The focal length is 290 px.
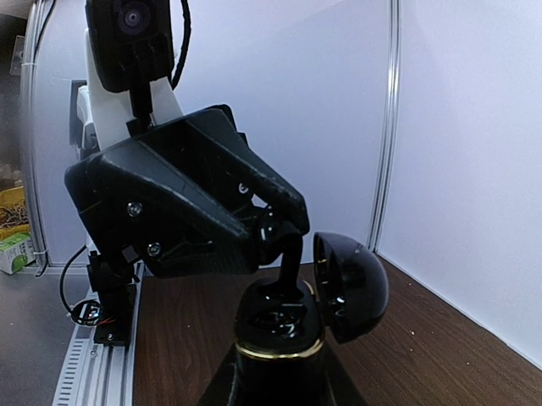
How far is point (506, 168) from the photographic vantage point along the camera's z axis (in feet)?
1.61

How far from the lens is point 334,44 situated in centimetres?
71.7

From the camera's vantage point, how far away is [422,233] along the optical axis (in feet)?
2.44

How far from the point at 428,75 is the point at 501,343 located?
2.329ft

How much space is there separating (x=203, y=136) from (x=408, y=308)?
2.133 ft

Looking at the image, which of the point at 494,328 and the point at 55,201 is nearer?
the point at 494,328

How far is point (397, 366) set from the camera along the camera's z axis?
16.39 inches

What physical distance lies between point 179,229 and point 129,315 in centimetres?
48.4

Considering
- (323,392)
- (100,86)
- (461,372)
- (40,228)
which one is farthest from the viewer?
(40,228)

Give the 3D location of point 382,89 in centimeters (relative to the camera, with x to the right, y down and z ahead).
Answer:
(33.4, -34.9, 80.7)

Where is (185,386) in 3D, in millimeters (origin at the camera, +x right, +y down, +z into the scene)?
(-136, 282, 360)

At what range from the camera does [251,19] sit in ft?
2.05

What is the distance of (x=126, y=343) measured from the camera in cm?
41.7

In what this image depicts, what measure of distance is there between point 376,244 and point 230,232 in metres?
0.94

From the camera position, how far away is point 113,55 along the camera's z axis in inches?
3.75

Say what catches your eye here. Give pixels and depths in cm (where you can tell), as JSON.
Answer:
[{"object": "charging case", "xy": [278, 326], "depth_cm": 6.9}, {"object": "small glossy black earbud", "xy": [286, 249], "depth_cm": 9.3}, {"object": "gold ring", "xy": [274, 356]}]

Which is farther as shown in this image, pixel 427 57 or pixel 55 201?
pixel 427 57

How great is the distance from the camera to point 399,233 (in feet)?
2.76
